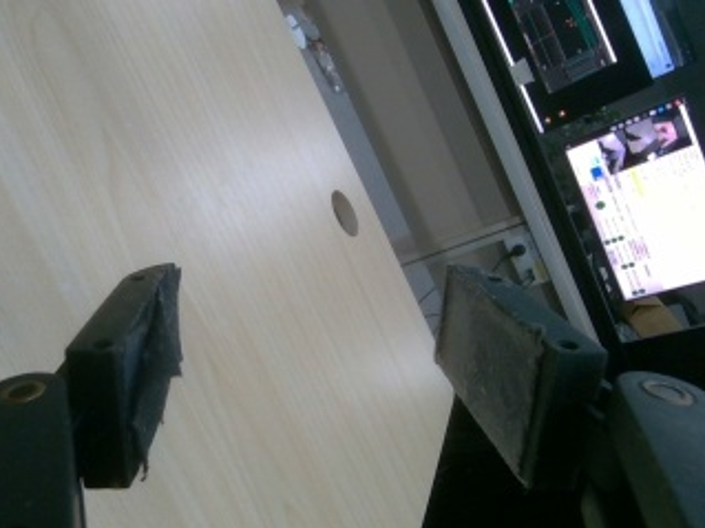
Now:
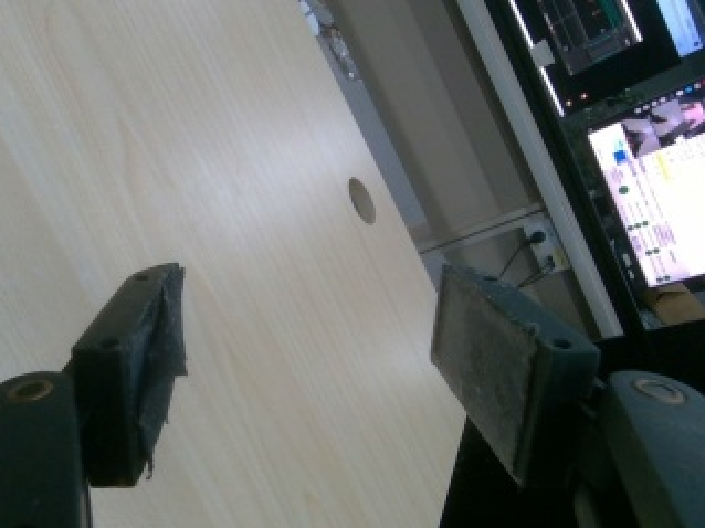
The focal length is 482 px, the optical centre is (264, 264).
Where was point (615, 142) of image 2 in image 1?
[592, 159]
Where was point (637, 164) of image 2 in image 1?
[613, 180]
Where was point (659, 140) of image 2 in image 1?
[633, 157]
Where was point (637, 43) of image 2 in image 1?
[612, 63]
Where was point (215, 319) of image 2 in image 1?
[197, 330]
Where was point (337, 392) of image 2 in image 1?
[318, 403]
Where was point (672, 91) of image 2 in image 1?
[646, 111]
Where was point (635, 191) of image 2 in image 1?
[611, 206]
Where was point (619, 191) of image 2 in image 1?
[596, 206]
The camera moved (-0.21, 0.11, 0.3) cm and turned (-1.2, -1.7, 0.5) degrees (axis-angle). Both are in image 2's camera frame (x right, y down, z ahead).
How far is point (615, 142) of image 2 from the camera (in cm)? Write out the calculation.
In image 1: (592, 159)
Lens distortion: small
Corrected for the turn = (592, 159) rotated by (1.2, 1.7, -0.5) degrees = (614, 143)
Parallax in x = 614 - 615 = -1 px, too small to triangulate
Depth by eye: about 128.7 cm
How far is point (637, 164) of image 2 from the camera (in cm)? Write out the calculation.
In image 1: (613, 180)
Lens distortion: small
Corrected for the turn = (613, 180) rotated by (1.2, 1.7, -0.5) degrees = (636, 164)
Parallax in x = 636 - 637 = -1 px, too small to triangulate
Depth by eye: about 127.2 cm
